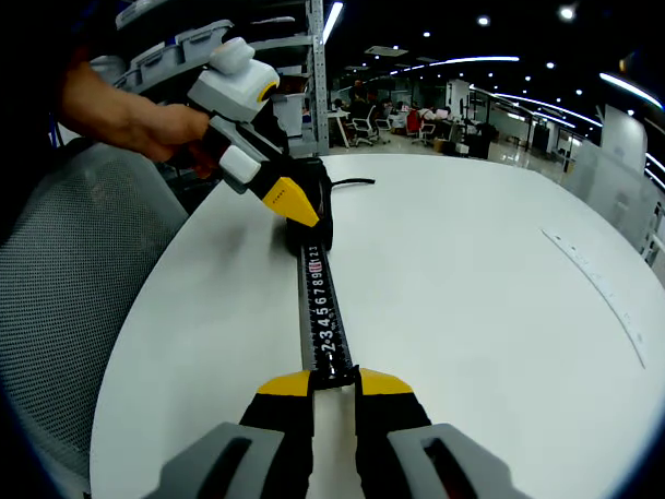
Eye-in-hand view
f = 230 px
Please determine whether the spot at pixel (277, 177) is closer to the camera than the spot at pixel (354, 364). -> No
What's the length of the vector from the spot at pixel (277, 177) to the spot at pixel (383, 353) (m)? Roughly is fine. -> Around 0.16 m
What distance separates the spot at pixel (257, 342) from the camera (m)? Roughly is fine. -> Around 0.15 m
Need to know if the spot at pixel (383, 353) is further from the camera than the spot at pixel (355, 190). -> No
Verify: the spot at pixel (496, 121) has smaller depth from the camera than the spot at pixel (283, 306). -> No
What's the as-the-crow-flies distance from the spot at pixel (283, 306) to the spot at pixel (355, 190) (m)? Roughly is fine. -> Around 0.26 m
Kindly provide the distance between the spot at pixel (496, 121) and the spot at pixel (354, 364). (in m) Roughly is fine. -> Around 6.46 m
